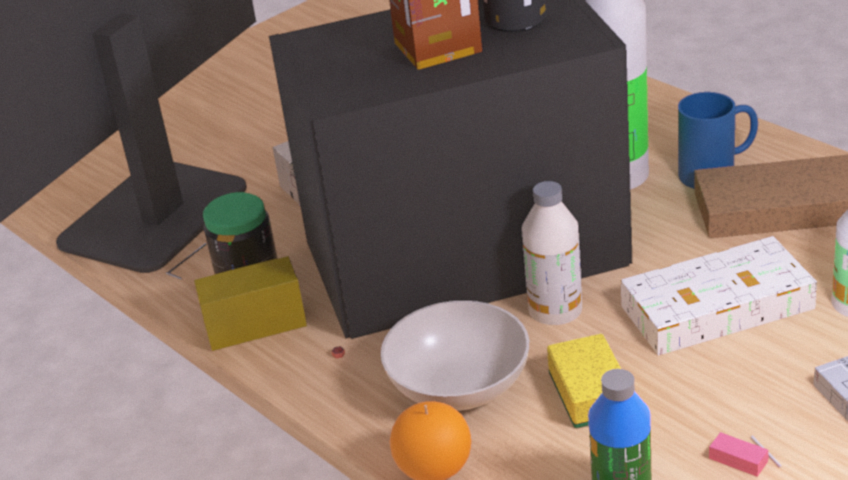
What is the distance between the block located at 738,454 and the jar located at 238,232, measured point to point (cm)? No need to be exact. Return JSON. Answer: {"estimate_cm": 62}
Could you estimate how far the monitor located at 102,91 is from the camera (cm)? No need to be exact. Return JSON. Answer: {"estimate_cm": 174}
Please determine whether the block located at 738,454 is closer to the camera than the jar located at 238,232. Return JSON. Answer: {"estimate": true}
Find the depth of the point at 309,232. Answer in cm. No need to be exact. Return JSON. Answer: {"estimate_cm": 173}
What is the true 3D distance from the monitor located at 102,91 to the point at 739,204 (cm)? No need to be exact. Return JSON. Answer: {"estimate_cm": 77}
depth of the bottle located at 552,258
Answer in cm. No need to be exact. Return JSON. Answer: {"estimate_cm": 156}
